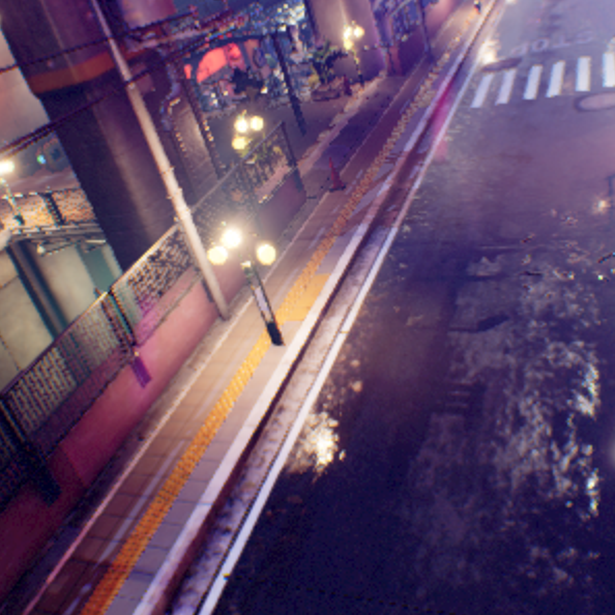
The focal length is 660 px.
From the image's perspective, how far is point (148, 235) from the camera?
45.0 feet

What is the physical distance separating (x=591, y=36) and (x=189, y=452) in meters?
20.2

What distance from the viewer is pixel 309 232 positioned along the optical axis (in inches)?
590

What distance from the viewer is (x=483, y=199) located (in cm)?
1429

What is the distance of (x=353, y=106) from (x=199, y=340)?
12.2m

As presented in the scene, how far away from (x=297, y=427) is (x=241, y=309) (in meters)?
3.55

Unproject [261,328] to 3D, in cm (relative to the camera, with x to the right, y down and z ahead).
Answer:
(-82, 28, 1226)

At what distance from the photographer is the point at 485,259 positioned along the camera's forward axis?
12.3 meters

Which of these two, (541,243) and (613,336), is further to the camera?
(541,243)

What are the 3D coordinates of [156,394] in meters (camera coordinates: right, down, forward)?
(-2.50, 1.35, 11.34)

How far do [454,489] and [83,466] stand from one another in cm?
522

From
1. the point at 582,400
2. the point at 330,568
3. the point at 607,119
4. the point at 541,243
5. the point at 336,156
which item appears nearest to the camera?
the point at 330,568

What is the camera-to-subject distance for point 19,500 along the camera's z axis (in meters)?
8.96

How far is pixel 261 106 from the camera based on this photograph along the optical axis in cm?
2457

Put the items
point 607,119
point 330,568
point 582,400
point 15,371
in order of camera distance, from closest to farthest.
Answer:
point 330,568, point 582,400, point 607,119, point 15,371

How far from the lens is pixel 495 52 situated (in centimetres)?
2358

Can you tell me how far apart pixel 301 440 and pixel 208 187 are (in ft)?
24.5

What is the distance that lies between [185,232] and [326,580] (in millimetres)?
6303

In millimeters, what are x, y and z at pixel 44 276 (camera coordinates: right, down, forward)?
(-8564, -1169, 21763)

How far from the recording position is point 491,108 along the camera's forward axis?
18818 mm

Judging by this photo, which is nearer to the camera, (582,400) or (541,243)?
(582,400)

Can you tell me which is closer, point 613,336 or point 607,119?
point 613,336

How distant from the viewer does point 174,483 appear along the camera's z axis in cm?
963
